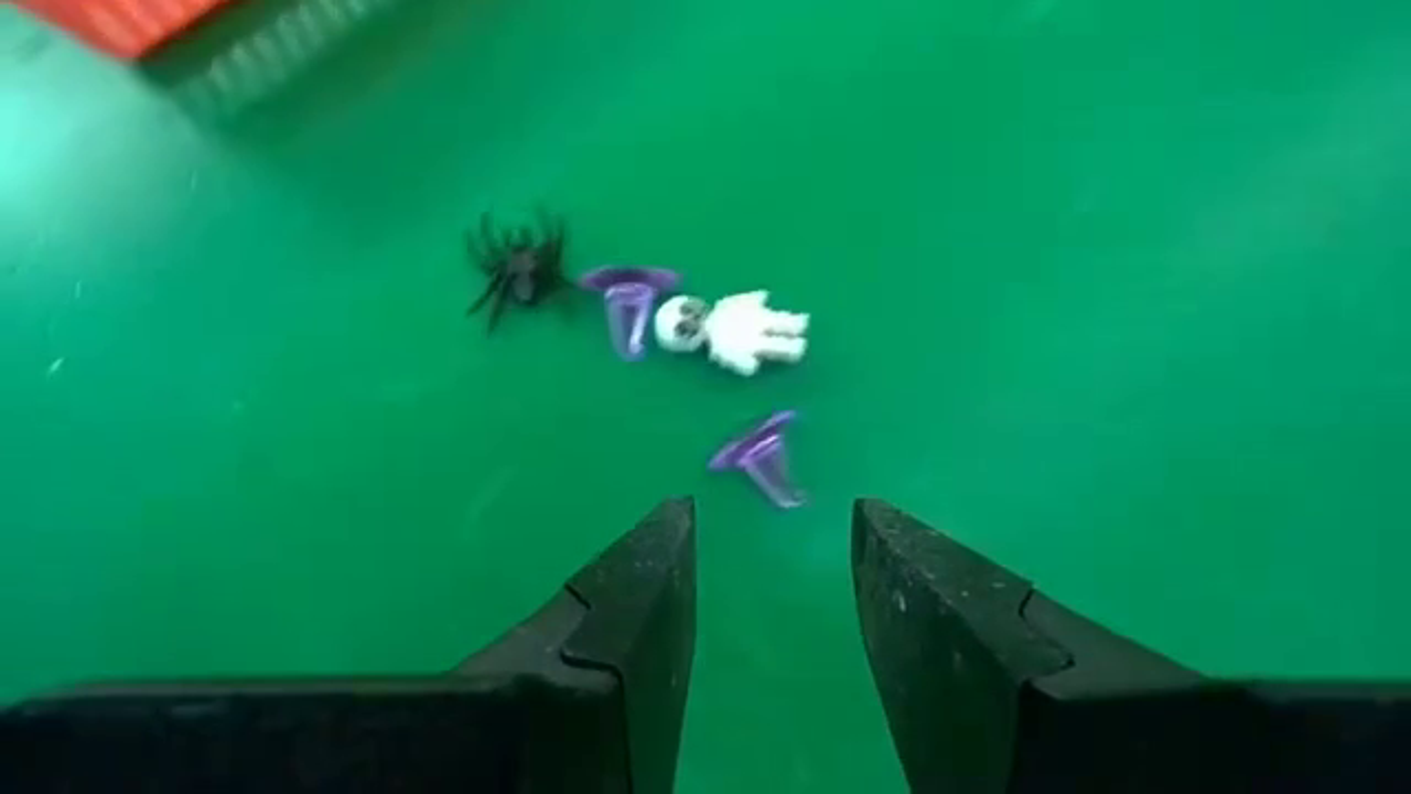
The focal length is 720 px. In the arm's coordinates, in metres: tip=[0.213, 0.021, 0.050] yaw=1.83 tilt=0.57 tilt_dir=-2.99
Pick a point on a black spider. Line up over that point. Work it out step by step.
Black spider: pixel (519, 263)
Going straight down, the gripper lands at: (736, 541)
Gap right in the picture ≈ -0.054 m
Gap up in the picture ≈ 0.068 m
Picture right, in the arm's axes = (cos(yaw), sin(yaw)) = (cos(1.83), sin(1.83)) = (-0.256, 0.967)
Picture up, in the arm's axes = (-sin(yaw), cos(yaw)) = (-0.967, -0.256)
Move = gap right · picture right + gap up · picture up = -0.054 · (-0.256, 0.967) + 0.068 · (-0.967, -0.256) = (-0.052, -0.070) m
Goal = tip + move = (0.213, 0.021) + (-0.052, -0.070) = (0.161, -0.049) m
Distance to move = √((-0.052)² + (-0.070)²) = 0.087 m
Lined up to begin with (within 0.02 m)? 0.087 ≥ 0.02, so no
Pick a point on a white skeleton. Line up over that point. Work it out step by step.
White skeleton: pixel (733, 331)
Going straight down, the gripper lands at: (736, 541)
Gap right in the picture ≈ -0.001 m
Gap up in the picture ≈ 0.049 m
Picture right, in the arm's axes = (cos(yaw), sin(yaw)) = (cos(1.83), sin(1.83)) = (-0.256, 0.967)
Picture up, in the arm's axes = (-sin(yaw), cos(yaw)) = (-0.967, -0.256)
Move = gap right · picture right + gap up · picture up = -0.001 · (-0.256, 0.967) + 0.049 · (-0.967, -0.256) = (-0.047, -0.014) m
Goal = tip + move = (0.213, 0.021) + (-0.047, -0.014) = (0.166, 0.007) m
Distance to move = √((-0.047)² + (-0.014)²) = 0.049 m
Lined up to begin with (within 0.02 m)? 0.049 ≥ 0.02, so no
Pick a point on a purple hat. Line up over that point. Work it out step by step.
Purple hat: pixel (761, 455)
Going straight down, the gripper lands at: (736, 541)
Gap right in the picture ≈ 0.006 m
Gap up in the picture ≈ 0.020 m
Picture right, in the arm's axes = (cos(yaw), sin(yaw)) = (cos(1.83), sin(1.83)) = (-0.256, 0.967)
Picture up, in the arm's axes = (-sin(yaw), cos(yaw)) = (-0.967, -0.256)
Move = gap right · picture right + gap up · picture up = 0.006 · (-0.256, 0.967) + 0.020 · (-0.967, -0.256) = (-0.021, 0.001) m
Goal = tip + move = (0.213, 0.021) + (-0.021, 0.001) = (0.192, 0.022) m
Distance to move = √((-0.021)² + 0.001²) = 0.021 m
Lined up to begin with (within 0.02 m)? 0.021 ≥ 0.02, so no
